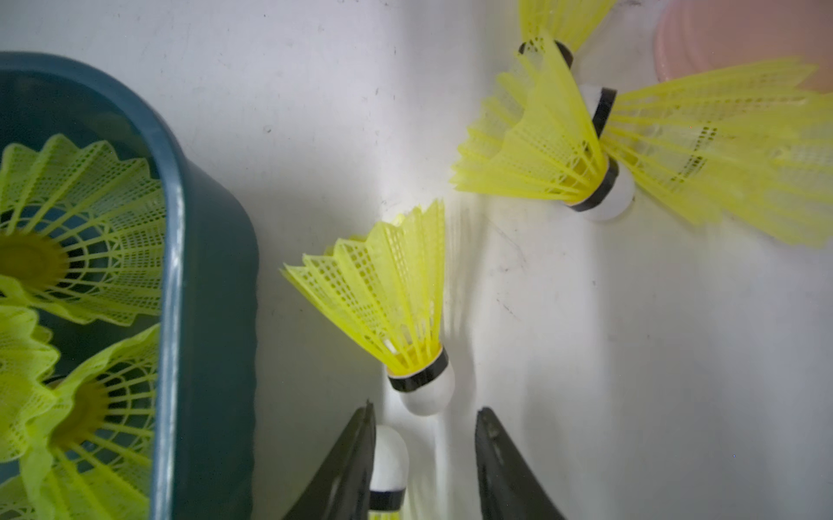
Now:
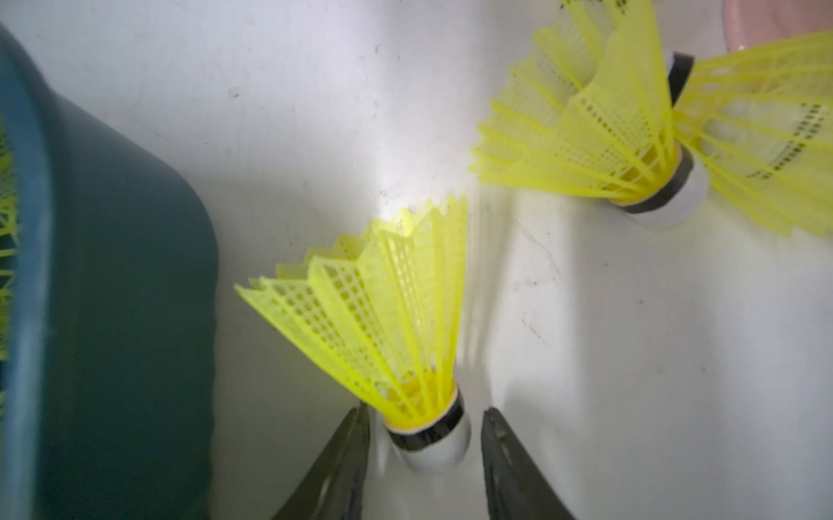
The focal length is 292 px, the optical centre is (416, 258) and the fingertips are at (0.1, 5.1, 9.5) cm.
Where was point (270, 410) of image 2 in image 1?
[298, 373]
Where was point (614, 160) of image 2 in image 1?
[550, 171]
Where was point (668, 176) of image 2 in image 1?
[599, 181]
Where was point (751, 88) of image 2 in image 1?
[655, 114]
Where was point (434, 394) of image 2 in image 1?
[423, 347]
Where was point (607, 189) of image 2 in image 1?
[554, 193]
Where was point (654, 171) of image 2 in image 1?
[587, 178]
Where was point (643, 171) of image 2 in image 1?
[577, 178]
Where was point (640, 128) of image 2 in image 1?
[565, 148]
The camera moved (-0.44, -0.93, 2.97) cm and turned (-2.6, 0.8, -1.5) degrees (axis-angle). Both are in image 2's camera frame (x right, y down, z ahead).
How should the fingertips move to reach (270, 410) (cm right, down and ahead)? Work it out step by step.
In image 1: (298, 373)
Lens distortion: small
Without the rotation = (298, 373) rotated by (2.6, -0.8, 1.5) degrees = (292, 355)
Shift in y = 355 − 410 = -55 px
Pixels from centre = 355 − 258 = 97 px
Depth = (focal length × move down − pixels from centre × move ahead) / shift = (292 × (-0.93) − 97 × 2.97) / (-55) = (-271.56 − 288.09) / (-55) = -559.65 / (-55) = 10.2 cm
Right of the camera ≈ -5.1 cm
Down from the camera ≈ 5.0 cm
Offset = (right, down, depth) − fingertips = (-5.1, 5.0, 10.2) − (0.1, 5.1, 9.5) = (-5.2, -0.1, 0.7) cm
Is that point where the fingertips would close? no
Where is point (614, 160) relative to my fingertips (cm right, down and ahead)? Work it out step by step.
In image 1: (550, 171)
Lens distortion: small
Without the rotation = (550, 171) rotated by (2.6, -0.8, 1.5) degrees = (549, 161)
Shift in x = 549 − 614 = -65 px
Pixels from centre = 549 − 416 = 133 px
Depth = (focal length × move right − pixels from centre × move ahead) / shift = (292 × (-0.44) − 133 × 2.97) / (-65) = (-128.48 − 395.01) / (-65) = -523.49 / (-65) = 8.1 cm
Right of the camera ≈ 5.4 cm
Down from the camera ≈ -2.5 cm
Offset = (right, down, depth) − fingertips = (5.4, -2.5, 8.1) − (0.1, 5.1, 9.5) = (5.3, -7.6, -1.4) cm
Is that point where the fingertips would close? no
